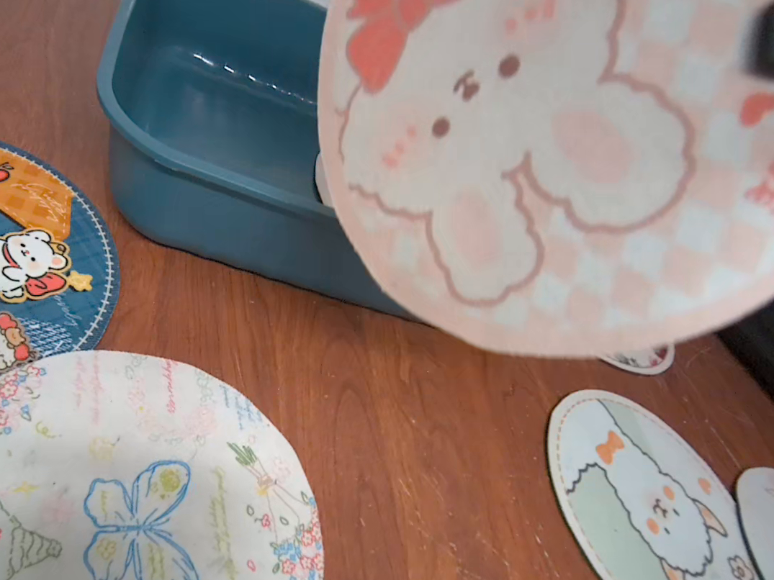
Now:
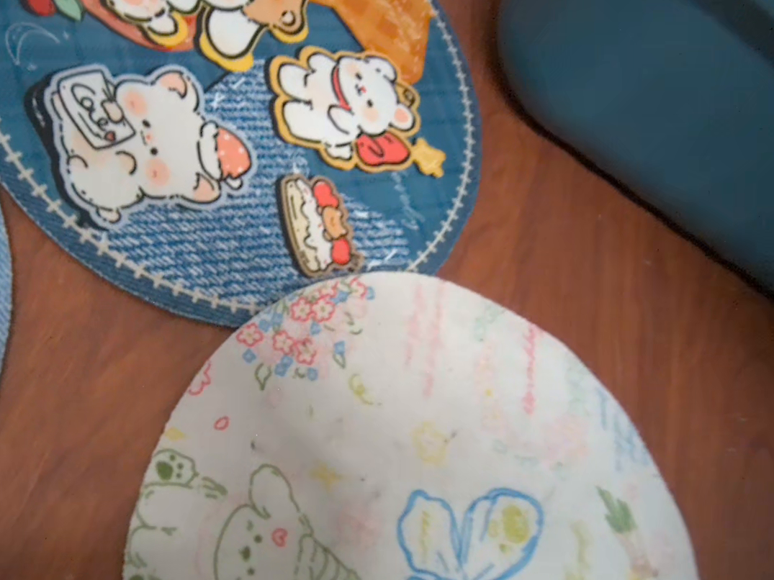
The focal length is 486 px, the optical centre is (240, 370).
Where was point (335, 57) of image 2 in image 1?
[3, 238]
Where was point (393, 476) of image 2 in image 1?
[76, 475]
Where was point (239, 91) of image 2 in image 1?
out of view
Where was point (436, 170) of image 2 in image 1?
[86, 286]
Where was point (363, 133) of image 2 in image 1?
[30, 278]
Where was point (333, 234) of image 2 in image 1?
[14, 343]
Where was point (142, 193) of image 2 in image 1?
out of view
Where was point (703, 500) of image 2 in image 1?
[306, 430]
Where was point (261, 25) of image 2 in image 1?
out of view
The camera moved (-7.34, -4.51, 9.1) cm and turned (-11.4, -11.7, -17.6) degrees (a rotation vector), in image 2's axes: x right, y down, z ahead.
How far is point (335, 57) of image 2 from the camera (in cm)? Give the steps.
In image 1: (3, 238)
Lens distortion: small, but non-square pixels can throw off triangulation
Depth ≈ 16.8 cm
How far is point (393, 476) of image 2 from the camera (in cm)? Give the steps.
In image 1: (76, 475)
Lens distortion: small
Corrected for the turn = (76, 475) rotated by (11.4, 11.7, 17.6) degrees = (173, 339)
Parallax in x = 173 - 393 = -220 px
Pixels from centre = 173 - 240 = -67 px
Depth = (focal length * move right - pixels from centre * move ahead) / parallax = (486 * (-7.34) - (-67) * 9.1) / (-220) = (-3567.24 - (-609.7)) / (-220) = -2957.54 / (-220) = 13.4 cm
